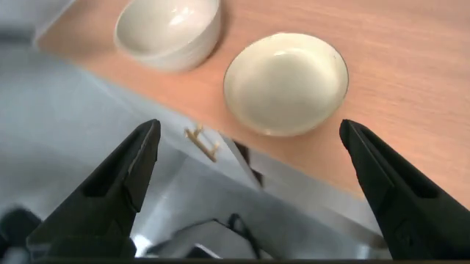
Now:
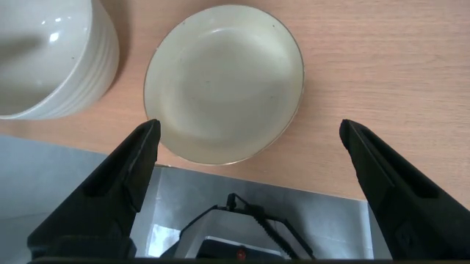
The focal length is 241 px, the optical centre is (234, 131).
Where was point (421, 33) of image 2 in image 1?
[442, 94]
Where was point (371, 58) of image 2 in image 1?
[399, 99]
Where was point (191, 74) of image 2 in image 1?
[261, 73]
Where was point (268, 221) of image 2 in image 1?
[260, 251]
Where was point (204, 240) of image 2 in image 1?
[193, 246]
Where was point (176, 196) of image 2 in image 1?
[182, 199]
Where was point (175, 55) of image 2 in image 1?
[253, 57]
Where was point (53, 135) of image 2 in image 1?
[145, 84]
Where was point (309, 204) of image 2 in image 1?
[304, 254]
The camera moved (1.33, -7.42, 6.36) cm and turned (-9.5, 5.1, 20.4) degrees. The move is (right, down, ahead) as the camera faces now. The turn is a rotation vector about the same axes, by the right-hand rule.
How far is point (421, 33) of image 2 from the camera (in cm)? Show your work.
In image 1: (442, 94)
Lens distortion: small
Without the rotation = (442, 94) rotated by (9.5, -5.1, -20.4) degrees = (387, -11)
Shift in y = -11 - 33 = -44 px
Pixels from centre = -11 - 131 = -142 px
Depth = (focal length · move down - pixels from centre · move ahead) / shift = (241 · (-7.42) - (-142) · 6.36) / (-44) = (-1788.22 - (-903.12)) / (-44) = -885.1 / (-44) = 20.1 cm
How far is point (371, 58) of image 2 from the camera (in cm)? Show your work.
In image 1: (399, 99)
Lens distortion: small
Without the rotation = (399, 99) rotated by (9.5, -5.1, -20.4) degrees = (349, 8)
Shift in y = 8 - 58 = -50 px
Pixels from centre = 8 - 131 = -123 px
Depth = (focal length · move down - pixels from centre · move ahead) / shift = (241 · (-7.42) - (-123) · 6.36) / (-50) = (-1788.22 - (-782.28)) / (-50) = -1005.94 / (-50) = 20.1 cm
